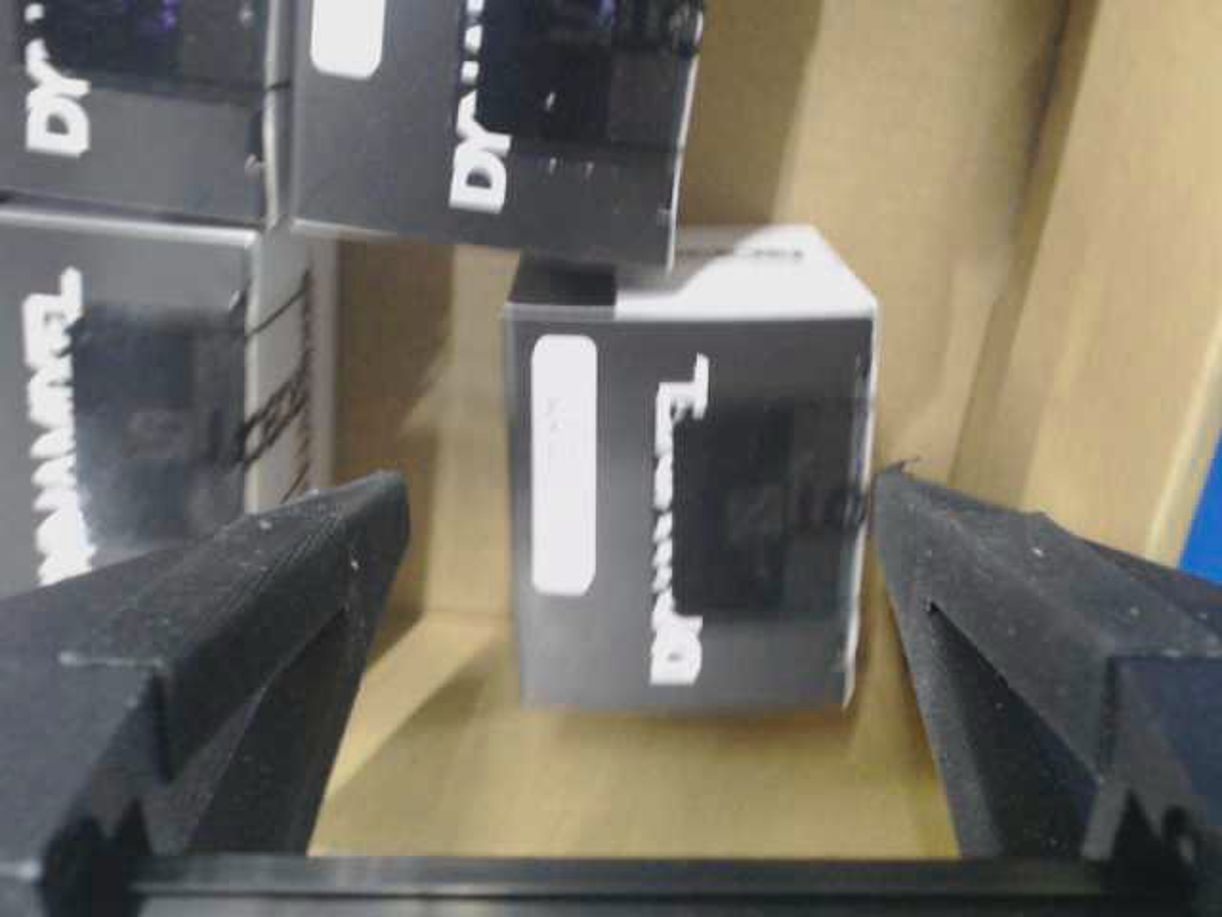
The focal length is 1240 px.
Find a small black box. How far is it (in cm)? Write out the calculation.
Pixel: (692, 480)
Opposite edges: (691, 268), (691, 713)
Size in pixels = 713 − 268 = 445 px
Real size ≈ 6.2 cm
Distance from the camera = focal length × real size ÷ size in pixels = 1240 × 6.2 ÷ 445 = 17.3 cm
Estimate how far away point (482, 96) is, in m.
0.144
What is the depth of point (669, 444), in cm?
16.0
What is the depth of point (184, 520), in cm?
16.3
